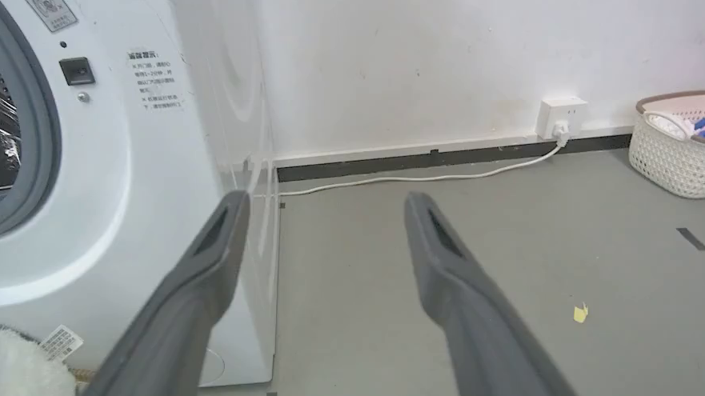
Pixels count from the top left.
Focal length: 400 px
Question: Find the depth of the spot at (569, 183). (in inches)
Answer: Approximately 37.2 in.

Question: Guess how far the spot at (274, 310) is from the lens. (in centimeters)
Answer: That's 65.4 cm.

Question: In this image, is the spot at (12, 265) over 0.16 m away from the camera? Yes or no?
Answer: Yes

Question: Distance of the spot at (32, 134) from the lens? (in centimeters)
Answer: Estimated at 31.2 cm.

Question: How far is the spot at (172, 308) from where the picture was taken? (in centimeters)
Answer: It's roughly 7.2 cm from the lens.

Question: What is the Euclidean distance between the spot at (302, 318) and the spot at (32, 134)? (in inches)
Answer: It comes to 19.1 in.

